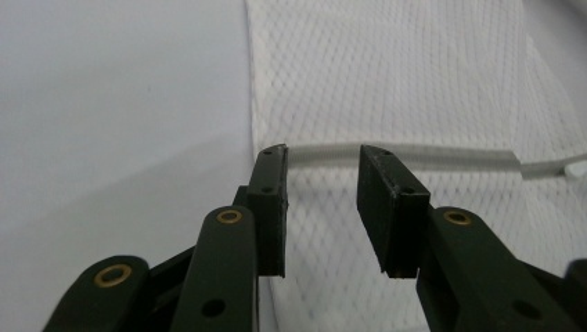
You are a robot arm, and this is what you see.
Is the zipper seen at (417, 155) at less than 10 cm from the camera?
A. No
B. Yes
A
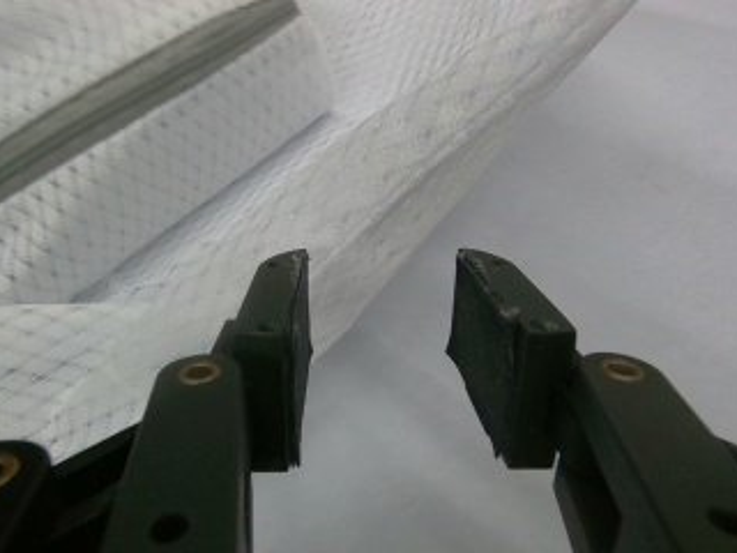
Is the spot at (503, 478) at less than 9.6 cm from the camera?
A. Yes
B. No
B
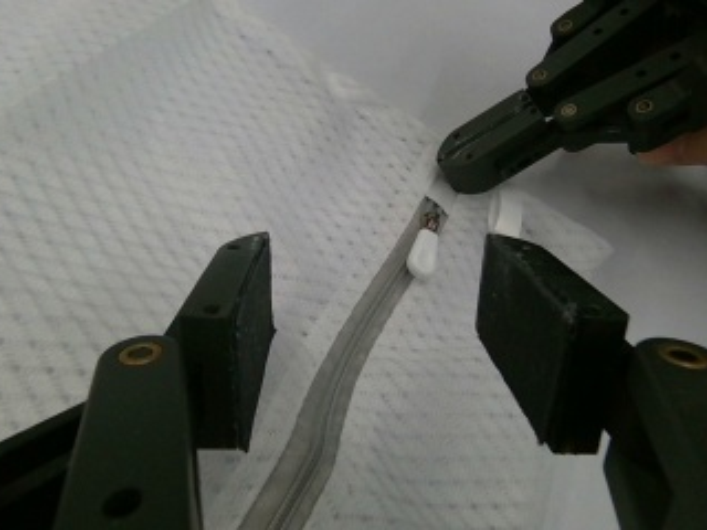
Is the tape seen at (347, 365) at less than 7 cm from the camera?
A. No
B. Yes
A
